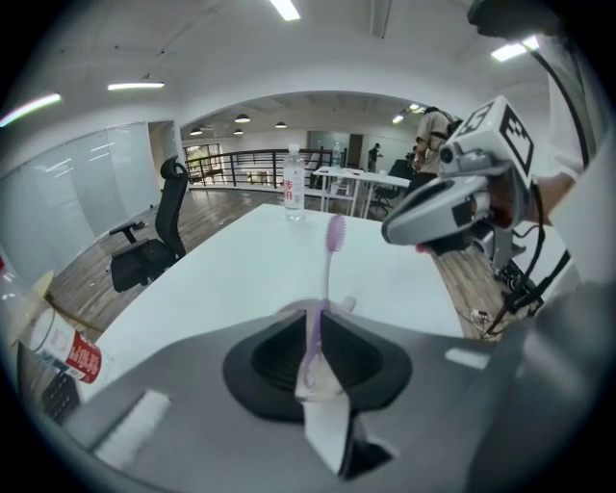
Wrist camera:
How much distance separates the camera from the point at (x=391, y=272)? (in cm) Its depth is about 28 cm.
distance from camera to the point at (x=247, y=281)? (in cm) Somewhere near 25 cm.
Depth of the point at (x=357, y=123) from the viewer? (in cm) About 370 cm.
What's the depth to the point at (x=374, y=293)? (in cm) 24 cm.
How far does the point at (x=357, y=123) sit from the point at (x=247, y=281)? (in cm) Roughly 544 cm.
